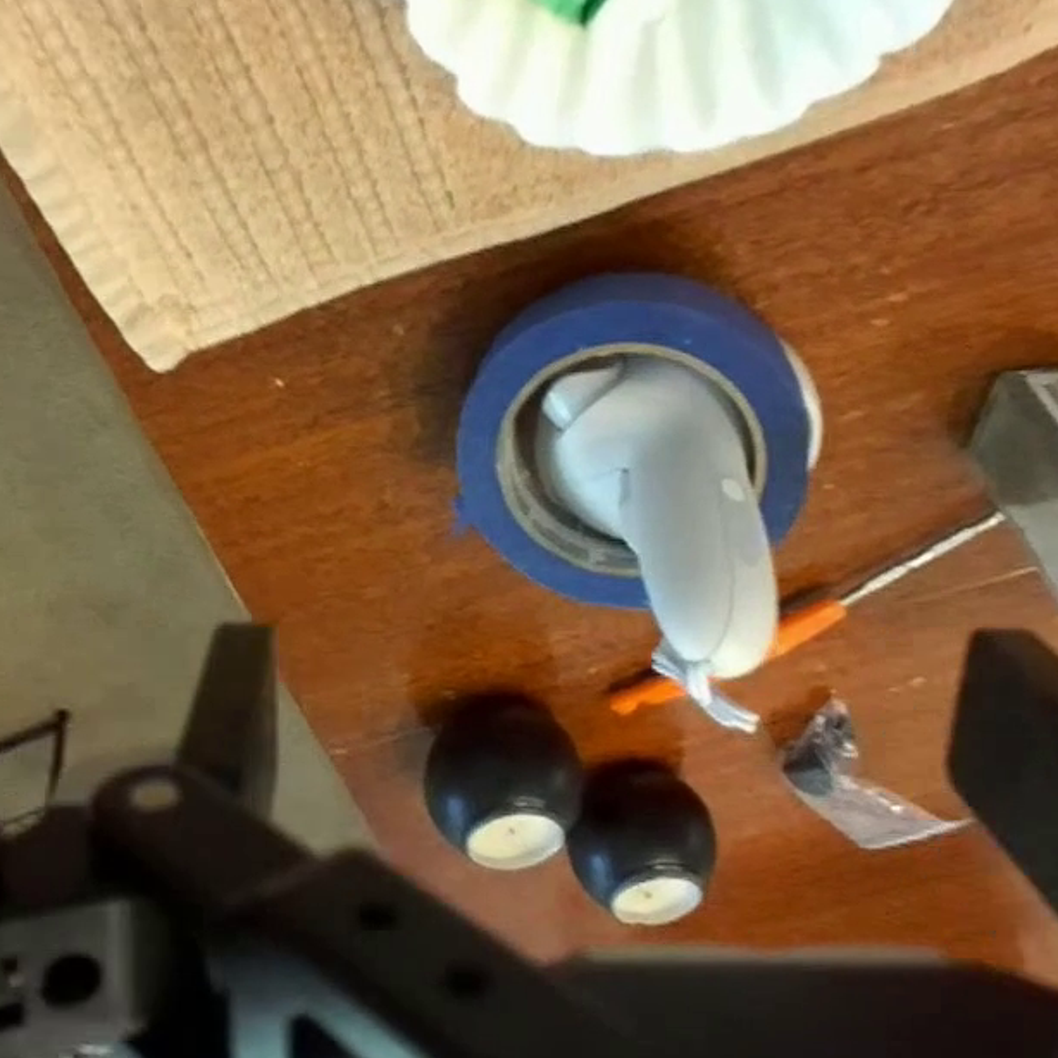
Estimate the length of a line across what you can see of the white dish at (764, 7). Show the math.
Physical span: about 12.0 cm
Opposite edges: (414, 36), (933, 27)
Span in the image = sqrt((933 - 414)^2 + (36 - 27)^2) = 519 px
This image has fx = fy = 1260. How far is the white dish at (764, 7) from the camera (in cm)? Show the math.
Distance = focal length * physical span / span in the image = 1260 * 12.0 / 519 = 29.1 cm
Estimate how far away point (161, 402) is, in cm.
41.6
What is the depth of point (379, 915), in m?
0.091
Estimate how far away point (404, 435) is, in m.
0.436
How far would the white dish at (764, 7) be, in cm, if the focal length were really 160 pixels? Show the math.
Distance = focal length * physical span / span in the image = 160 * 12.0 / 519 = 3.7 cm
